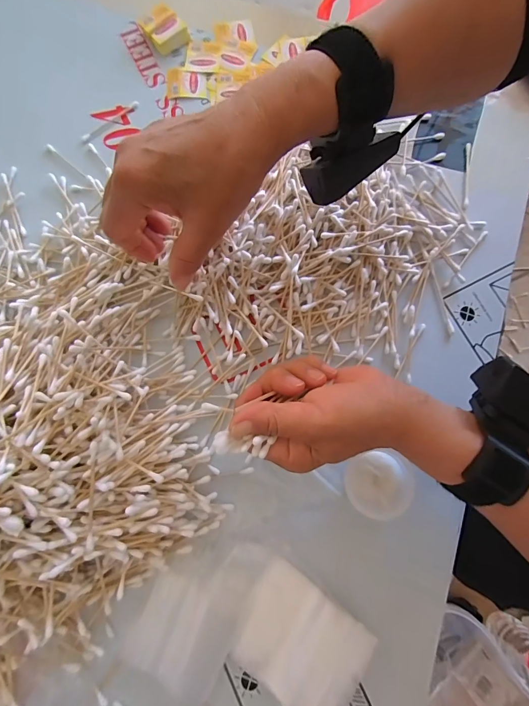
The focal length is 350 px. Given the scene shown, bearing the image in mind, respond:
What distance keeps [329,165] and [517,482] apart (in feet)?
0.784

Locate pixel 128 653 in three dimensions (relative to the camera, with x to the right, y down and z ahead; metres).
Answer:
(-0.105, 0.230, 0.293)

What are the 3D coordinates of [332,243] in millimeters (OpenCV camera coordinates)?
(65, -105, 321)

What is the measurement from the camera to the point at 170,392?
323 mm

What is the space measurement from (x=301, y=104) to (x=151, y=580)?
1.182 feet

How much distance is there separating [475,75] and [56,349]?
1.169ft

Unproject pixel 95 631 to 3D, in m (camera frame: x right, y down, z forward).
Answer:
(-0.132, 0.215, 0.295)

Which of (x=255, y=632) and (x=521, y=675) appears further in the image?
(x=521, y=675)

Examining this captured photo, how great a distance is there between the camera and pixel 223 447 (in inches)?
8.98

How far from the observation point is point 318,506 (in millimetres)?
305

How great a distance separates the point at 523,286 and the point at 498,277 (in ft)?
1.926

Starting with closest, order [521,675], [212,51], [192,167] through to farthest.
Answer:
1. [192,167]
2. [212,51]
3. [521,675]

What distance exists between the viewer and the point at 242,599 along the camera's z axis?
292 millimetres

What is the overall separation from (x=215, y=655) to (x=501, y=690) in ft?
2.287

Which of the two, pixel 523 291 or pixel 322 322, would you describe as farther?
pixel 523 291

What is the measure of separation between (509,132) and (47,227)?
1.577ft

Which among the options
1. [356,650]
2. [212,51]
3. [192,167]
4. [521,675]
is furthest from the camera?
[521,675]

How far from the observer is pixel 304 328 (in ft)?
1.056

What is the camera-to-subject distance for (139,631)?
0.294 m

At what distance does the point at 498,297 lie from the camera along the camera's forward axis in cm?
32.8

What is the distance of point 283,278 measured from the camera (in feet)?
1.033

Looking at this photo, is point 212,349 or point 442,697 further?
point 442,697

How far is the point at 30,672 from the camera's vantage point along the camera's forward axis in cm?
29.2
